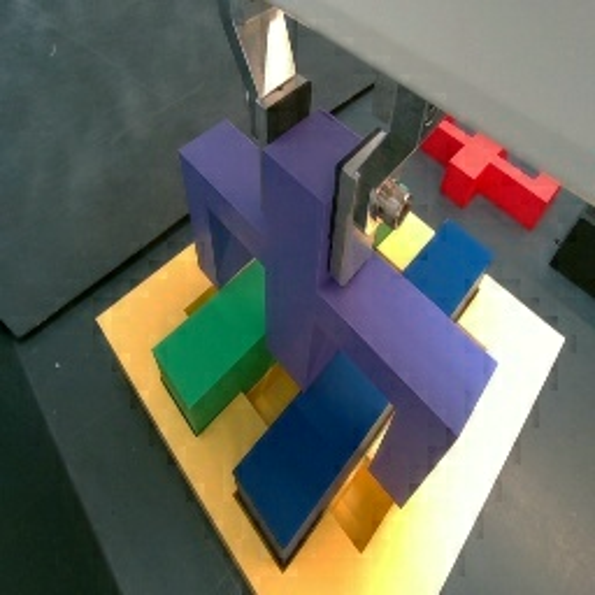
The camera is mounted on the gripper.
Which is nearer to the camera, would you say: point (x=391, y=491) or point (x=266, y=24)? From the camera's viewpoint, the closer of point (x=391, y=491) and point (x=266, y=24) is point (x=266, y=24).
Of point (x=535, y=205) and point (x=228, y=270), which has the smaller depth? When point (x=535, y=205) and point (x=228, y=270) are compared by distance to the camera, the closer is point (x=228, y=270).
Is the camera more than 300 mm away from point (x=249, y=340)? no
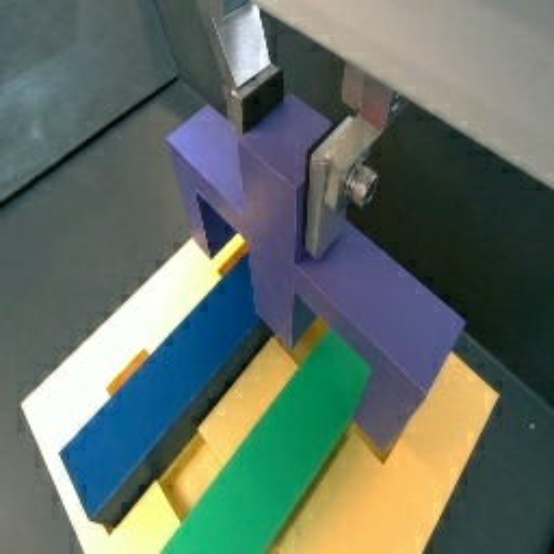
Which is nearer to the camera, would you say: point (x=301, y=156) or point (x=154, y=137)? From the camera's viewpoint, the closer of point (x=301, y=156) and point (x=154, y=137) is point (x=301, y=156).
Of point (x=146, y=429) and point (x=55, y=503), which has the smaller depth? When point (x=146, y=429) and point (x=55, y=503) are compared by distance to the camera, the closer is point (x=146, y=429).
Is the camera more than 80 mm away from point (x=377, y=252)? yes
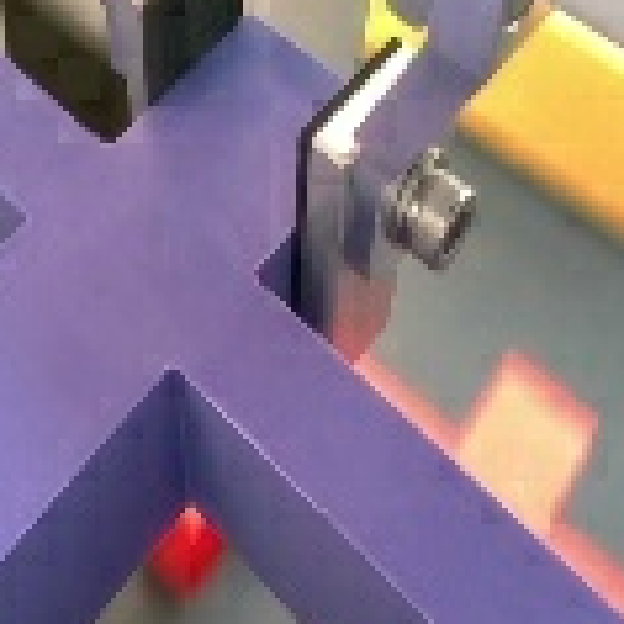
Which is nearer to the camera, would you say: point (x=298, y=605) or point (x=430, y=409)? From the camera's viewpoint, the closer of point (x=298, y=605) and point (x=430, y=409) is point (x=298, y=605).
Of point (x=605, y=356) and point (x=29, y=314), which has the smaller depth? When point (x=605, y=356) and point (x=29, y=314) are compared by distance to the camera, the closer is point (x=29, y=314).
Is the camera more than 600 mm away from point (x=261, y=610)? no
